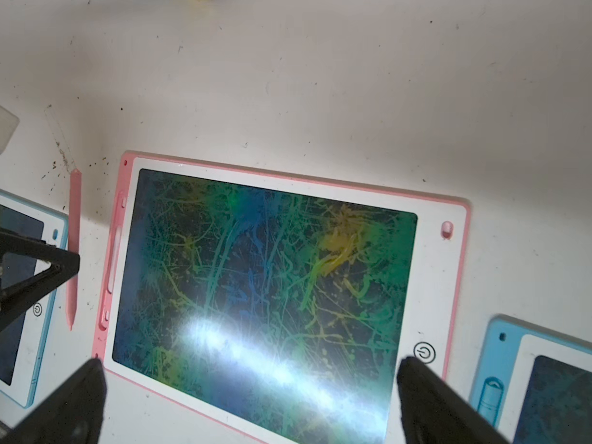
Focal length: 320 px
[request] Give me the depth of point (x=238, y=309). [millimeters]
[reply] 257mm, roughly.
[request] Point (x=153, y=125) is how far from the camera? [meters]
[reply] 0.272m or so.
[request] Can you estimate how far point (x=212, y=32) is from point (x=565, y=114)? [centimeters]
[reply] Looks like 25.3cm.
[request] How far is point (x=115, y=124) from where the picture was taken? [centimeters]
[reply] It's about 28.0cm away.
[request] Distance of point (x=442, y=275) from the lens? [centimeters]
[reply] 23.3cm or so.
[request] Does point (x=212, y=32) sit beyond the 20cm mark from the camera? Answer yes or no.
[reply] Yes.
